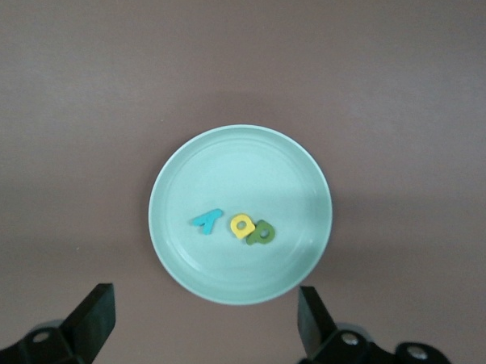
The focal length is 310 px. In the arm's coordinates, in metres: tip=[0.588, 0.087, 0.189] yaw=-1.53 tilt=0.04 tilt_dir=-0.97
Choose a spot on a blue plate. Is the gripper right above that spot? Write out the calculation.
Blue plate: at (249, 169)
Spot straight below the gripper: (212, 216)
Offset right in the picture ≈ 0.043 m
Offset up in the picture ≈ 0.051 m
Picture right, in the arm's axes = (cos(yaw), sin(yaw)) = (cos(-1.53), sin(-1.53)) = (0.041, -0.999)
Picture up, in the arm's axes = (-sin(yaw), cos(yaw)) = (0.999, 0.041)
Move = offset right × picture right + offset up × picture up = 0.043 × (0.041, -0.999) + 0.051 × (0.999, 0.041) = (0.053, -0.041) m
New position = tip + move = (0.588, 0.087) + (0.053, -0.041) = (0.641, 0.046) m
Distance to move = √(0.053² + (-0.041)²) = 0.067 m
Lined up (within 0.02 m)? 0.067 ≥ 0.02, so no
